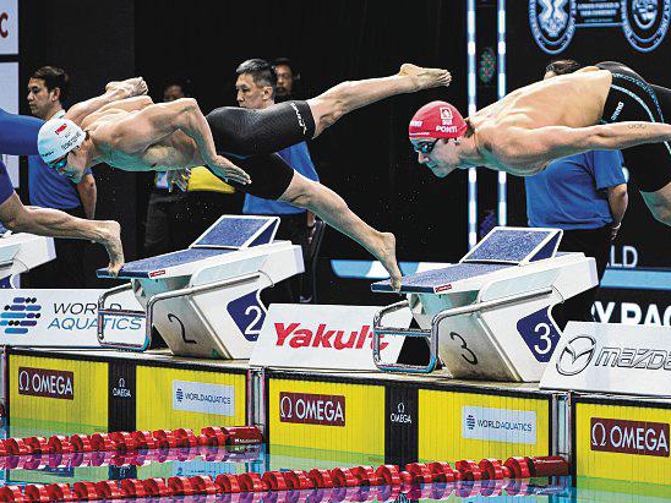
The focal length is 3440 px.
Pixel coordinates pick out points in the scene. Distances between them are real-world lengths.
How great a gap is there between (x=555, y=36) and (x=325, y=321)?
5.21 meters

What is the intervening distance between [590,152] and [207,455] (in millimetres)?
2724

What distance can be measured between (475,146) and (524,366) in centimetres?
210

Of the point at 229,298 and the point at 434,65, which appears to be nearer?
the point at 229,298

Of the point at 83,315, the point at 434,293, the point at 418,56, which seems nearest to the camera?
the point at 434,293

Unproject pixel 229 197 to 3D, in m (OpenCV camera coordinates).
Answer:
(-0.89, -0.46, 29.10)

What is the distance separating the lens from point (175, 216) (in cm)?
2747

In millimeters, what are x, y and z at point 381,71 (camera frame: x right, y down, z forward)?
(368, -1441, 27561)

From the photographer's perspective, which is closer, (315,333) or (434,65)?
(315,333)

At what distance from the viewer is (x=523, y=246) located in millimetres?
18966

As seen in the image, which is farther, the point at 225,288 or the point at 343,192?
the point at 343,192

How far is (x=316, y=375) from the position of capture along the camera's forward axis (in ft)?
64.1

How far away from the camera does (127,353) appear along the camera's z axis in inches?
872

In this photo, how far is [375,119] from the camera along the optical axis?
2801cm

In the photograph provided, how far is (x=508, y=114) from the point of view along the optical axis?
16763 millimetres

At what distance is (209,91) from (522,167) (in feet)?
45.1

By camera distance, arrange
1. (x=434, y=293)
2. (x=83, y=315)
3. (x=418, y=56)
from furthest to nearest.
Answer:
(x=418, y=56)
(x=83, y=315)
(x=434, y=293)

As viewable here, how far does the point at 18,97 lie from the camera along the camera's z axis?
28.4 m

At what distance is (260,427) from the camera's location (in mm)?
20142

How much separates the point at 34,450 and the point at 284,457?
4.60 feet

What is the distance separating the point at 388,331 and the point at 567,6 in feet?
21.4

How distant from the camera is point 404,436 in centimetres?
1875

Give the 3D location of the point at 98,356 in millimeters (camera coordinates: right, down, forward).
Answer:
(-1499, 666, 21786)
